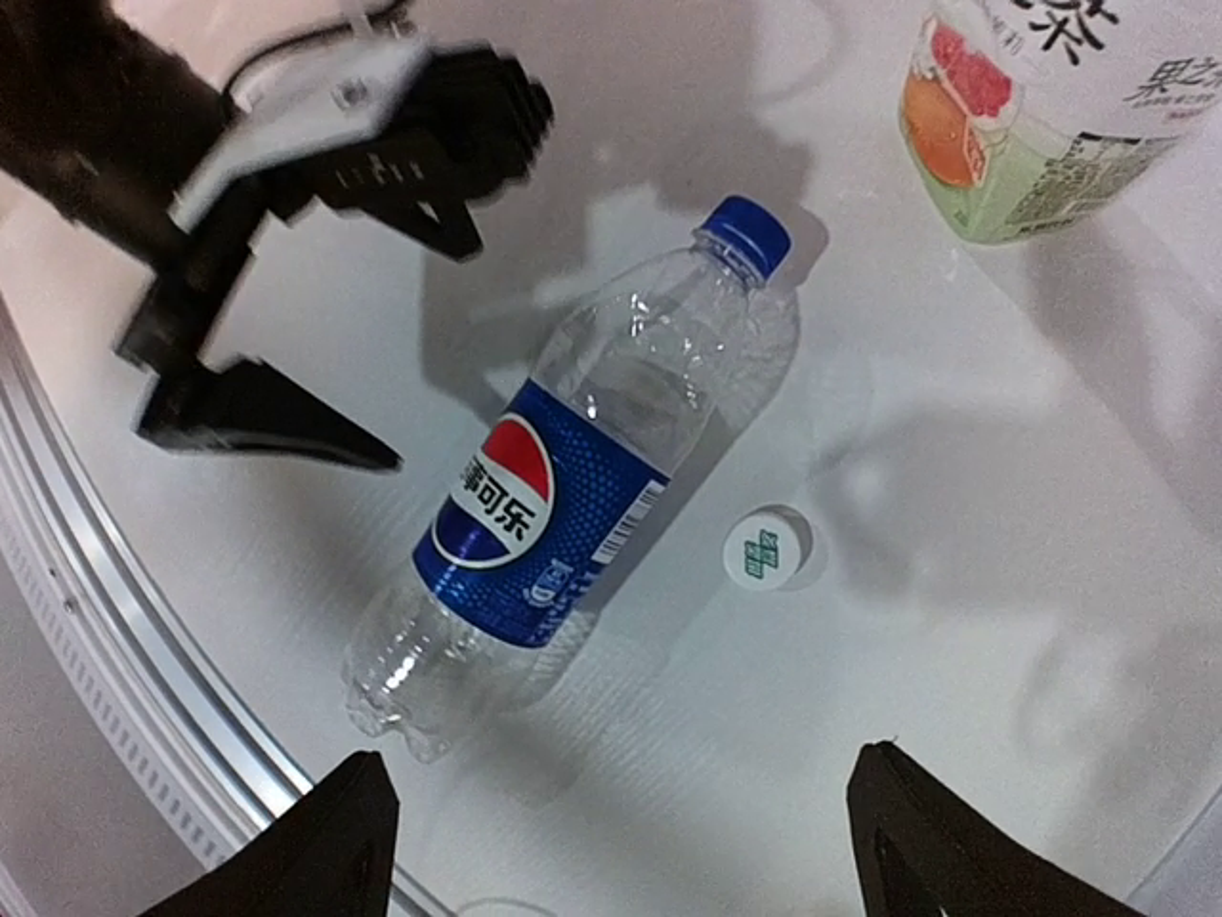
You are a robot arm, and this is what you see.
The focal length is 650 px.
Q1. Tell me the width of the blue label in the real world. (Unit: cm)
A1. 5.6

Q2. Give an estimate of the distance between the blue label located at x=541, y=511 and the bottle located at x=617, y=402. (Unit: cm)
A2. 4.2

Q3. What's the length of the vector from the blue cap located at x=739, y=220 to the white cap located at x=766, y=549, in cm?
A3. 11.8

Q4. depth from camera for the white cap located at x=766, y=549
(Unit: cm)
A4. 23.5

